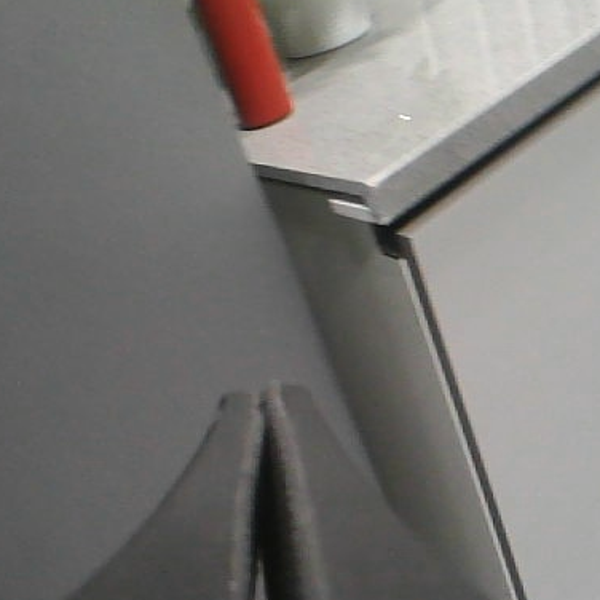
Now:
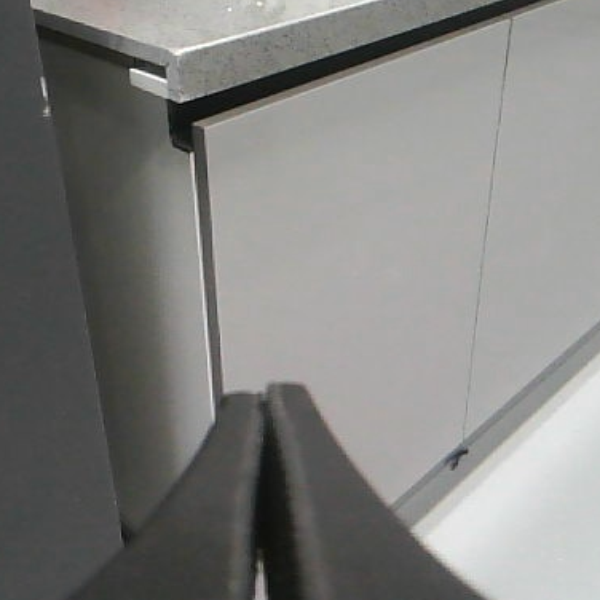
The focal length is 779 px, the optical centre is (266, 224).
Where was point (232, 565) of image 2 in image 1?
on the gripper
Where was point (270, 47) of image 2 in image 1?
[454, 147]
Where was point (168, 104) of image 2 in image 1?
[372, 226]
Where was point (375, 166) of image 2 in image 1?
[583, 216]
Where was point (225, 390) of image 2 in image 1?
[486, 465]
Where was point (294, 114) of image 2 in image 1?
[490, 196]
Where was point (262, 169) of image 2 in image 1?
[472, 255]
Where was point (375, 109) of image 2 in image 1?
[569, 164]
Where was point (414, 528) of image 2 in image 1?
out of view
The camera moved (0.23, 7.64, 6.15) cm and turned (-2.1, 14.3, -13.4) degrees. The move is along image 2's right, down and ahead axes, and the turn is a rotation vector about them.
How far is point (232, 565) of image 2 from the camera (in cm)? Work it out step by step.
Same point in image 1: it moves with the camera, so can't triangulate
Depth by eye ≈ 7.0 cm
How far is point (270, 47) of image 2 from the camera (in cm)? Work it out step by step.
Same point in image 1: (454, 147)
Lens distortion: small
Without the rotation = (454, 147) rotated by (2.1, -14.3, 13.4) degrees = (274, 143)
Parallax in y = 143 - 47 = 96 px
Pixels from centre = 143 - 224 = -81 px
Depth = (focal length · move down - pixels from centre · move ahead) / parallax = (779 · 7.64 - (-81) · 6.15) / 96 = (5951.56 - (-498.15)) / 96 = 6449.71 / 96 = 67.2 cm
